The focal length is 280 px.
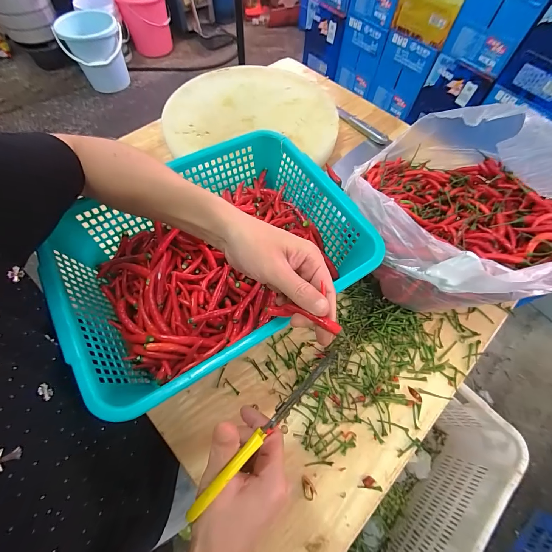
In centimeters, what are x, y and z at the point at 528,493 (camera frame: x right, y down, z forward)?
(86.7, 74.9, 95.8)

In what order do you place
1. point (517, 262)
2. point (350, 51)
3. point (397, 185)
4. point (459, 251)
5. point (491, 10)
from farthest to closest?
point (350, 51), point (491, 10), point (397, 185), point (517, 262), point (459, 251)

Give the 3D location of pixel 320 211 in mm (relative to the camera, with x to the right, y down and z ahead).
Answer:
(70, -102, 441)

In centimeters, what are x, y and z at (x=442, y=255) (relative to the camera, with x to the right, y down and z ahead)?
(20.8, -2.6, 34.8)

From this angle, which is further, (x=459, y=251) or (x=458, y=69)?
(x=458, y=69)

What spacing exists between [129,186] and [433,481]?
122.2cm

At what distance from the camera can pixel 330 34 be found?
4.262 feet

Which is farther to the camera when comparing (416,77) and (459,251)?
(416,77)

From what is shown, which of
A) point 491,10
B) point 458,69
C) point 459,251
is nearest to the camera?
point 459,251

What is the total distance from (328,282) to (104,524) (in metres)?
0.315

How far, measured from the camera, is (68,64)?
1955 millimetres

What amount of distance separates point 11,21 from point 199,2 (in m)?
1.180

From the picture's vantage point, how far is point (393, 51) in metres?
1.156

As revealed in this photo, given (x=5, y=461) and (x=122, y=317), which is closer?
(x=5, y=461)

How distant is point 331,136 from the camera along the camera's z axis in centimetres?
57.6

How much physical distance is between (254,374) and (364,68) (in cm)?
149.9

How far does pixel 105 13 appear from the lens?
5.635 ft

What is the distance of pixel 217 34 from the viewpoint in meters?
2.156

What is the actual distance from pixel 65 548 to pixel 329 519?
262mm

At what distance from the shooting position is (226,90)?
628 millimetres

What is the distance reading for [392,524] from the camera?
89.9 centimetres

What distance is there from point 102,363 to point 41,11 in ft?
8.183

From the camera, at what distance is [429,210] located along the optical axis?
49.7 cm
